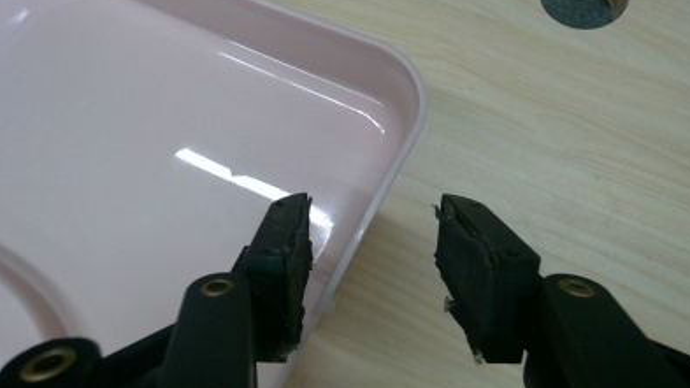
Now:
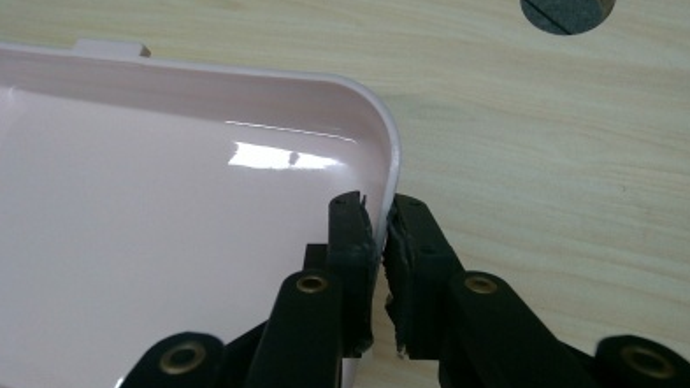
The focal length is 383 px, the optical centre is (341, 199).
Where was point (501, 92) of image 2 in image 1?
[504, 69]
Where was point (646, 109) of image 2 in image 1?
[633, 110]
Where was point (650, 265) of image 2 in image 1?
[606, 250]
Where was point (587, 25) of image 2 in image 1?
[595, 23]
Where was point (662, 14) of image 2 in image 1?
[666, 27]
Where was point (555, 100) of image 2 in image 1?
[552, 86]
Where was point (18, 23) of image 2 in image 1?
out of view
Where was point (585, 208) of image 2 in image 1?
[559, 188]
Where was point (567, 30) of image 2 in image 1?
[577, 25]
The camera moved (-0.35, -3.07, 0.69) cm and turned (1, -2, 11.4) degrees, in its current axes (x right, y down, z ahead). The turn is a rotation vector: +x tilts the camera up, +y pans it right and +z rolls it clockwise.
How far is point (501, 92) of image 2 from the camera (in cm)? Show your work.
In image 1: (504, 69)
Lens distortion: small
Without the rotation = (504, 69) rotated by (-1, 2, -11.4) degrees = (490, 43)
Disparity in y = 43 - 92 = -49 px
Pixels from centre = 43 - 199 = -156 px
Depth = (focal length * move down - pixels from centre * move ahead) / disparity = (383 * (-3.07) - (-156) * 0.69) / (-49) = (-1175.81 - (-107.64)) / (-49) = -1068.17 / (-49) = 21.8 cm
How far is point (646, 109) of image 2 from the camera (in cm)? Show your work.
In image 1: (633, 110)
Lens distortion: small
Without the rotation = (633, 110) rotated by (-1, 2, -11.4) degrees = (630, 56)
Disparity in y = 56 - 109 = -53 px
Pixels from centre = 56 - 199 = -143 px
Depth = (focal length * move down - pixels from centre * move ahead) / disparity = (383 * (-3.07) - (-143) * 0.69) / (-53) = (-1175.81 - (-98.67)) / (-53) = -1077.14 / (-53) = 20.3 cm
